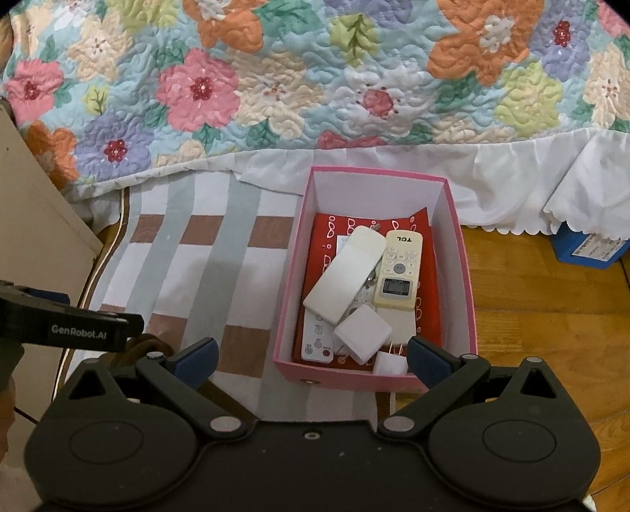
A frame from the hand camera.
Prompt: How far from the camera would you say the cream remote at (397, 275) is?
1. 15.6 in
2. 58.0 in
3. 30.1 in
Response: 1

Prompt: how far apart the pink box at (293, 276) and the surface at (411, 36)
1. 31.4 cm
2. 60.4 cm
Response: 1

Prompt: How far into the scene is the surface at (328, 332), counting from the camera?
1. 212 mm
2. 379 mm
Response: 2

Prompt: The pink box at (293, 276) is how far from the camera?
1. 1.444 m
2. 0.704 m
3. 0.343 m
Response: 3

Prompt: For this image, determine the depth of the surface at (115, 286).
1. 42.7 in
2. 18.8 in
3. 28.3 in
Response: 2

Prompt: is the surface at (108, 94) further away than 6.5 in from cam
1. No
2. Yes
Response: 2

